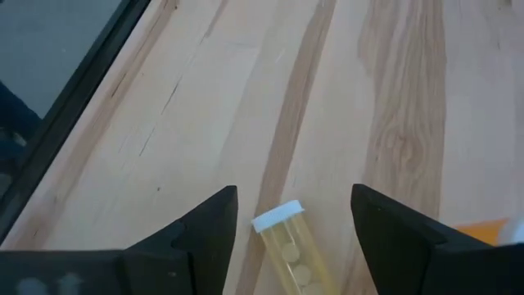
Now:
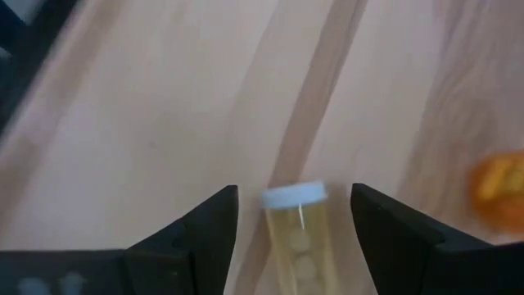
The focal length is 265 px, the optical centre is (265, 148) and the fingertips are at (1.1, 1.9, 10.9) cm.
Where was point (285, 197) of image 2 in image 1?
[271, 218]
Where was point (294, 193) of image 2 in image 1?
[279, 214]
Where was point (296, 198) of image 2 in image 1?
[281, 217]
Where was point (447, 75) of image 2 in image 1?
[381, 117]
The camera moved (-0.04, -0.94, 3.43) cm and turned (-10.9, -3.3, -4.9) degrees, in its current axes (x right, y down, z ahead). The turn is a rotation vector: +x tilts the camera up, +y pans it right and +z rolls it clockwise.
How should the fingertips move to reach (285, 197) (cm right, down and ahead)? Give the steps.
In image 1: (271, 218)
Lens distortion: small
With the camera's turn undone = (271, 218) rotated by (10.9, 3.3, 4.9) degrees = (282, 167)
Shift in y = 167 − 197 = -30 px
Pixels from centre = 167 − 148 = 19 px
Depth = (focal length × move down − pixels from centre × move ahead) / shift = (265 × (-0.94) − 19 × 3.43) / (-30) = (-249.1 − 65.17) / (-30) = -314.27 / (-30) = 10.5 cm
Right of the camera = (x − centre x) × depth / focal length = (285 − 265) × 10.5 / 265 = 0.8 cm
Down from the camera = (y − centre y) × depth / focal length = (197 − 148) × 10.5 / 265 = 1.9 cm
From the fingertips = (right, down, depth) − fingertips = (0.8, 1.9, 10.5) − (1.1, 1.9, 10.9) = (-0.3, 0.0, -0.4) cm
Would the fingertips close on that exact spot? yes
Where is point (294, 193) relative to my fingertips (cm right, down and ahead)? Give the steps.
In image 1: (279, 214)
Lens distortion: small
With the camera's turn undone = (279, 214) rotated by (10.9, 3.3, 4.9) degrees = (290, 164)
Shift in y = 164 − 193 = -29 px
Pixels from centre = 164 − 148 = 16 px
Depth = (focal length × move down − pixels from centre × move ahead) / shift = (265 × (-0.94) − 16 × 3.43) / (-29) = (-249.1 − 54.88) / (-29) = -303.98 / (-29) = 10.5 cm
Right of the camera = (x − centre x) × depth / focal length = (294 − 265) × 10.5 / 265 = 1.1 cm
Down from the camera = (y − centre y) × depth / focal length = (193 − 148) × 10.5 / 265 = 1.8 cm
From the fingertips = (right, down, depth) − fingertips = (1.1, 1.8, 10.5) − (1.1, 1.9, 10.9) = (0.0, -0.1, -0.4) cm
Would the fingertips close on that exact spot? yes
